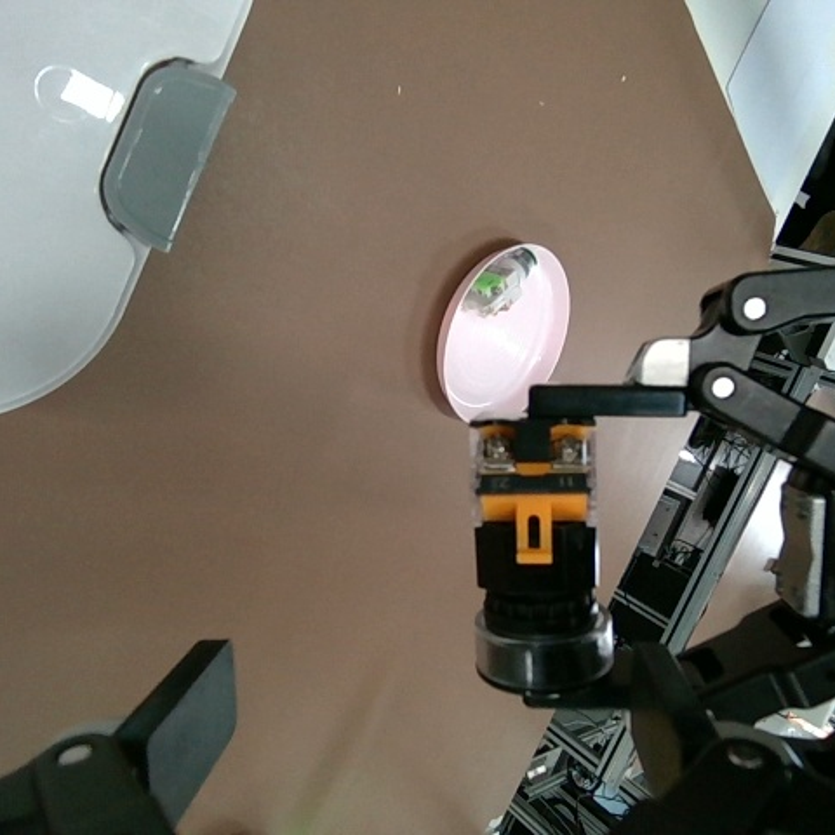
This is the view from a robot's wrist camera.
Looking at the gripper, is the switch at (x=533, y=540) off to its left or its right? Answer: From what I can see, right.
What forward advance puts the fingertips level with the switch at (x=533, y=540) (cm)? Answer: Around 2.3cm to go.
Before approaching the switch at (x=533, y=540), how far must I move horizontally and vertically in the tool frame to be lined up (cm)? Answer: It's 2.6cm to the right and 2.9cm up.
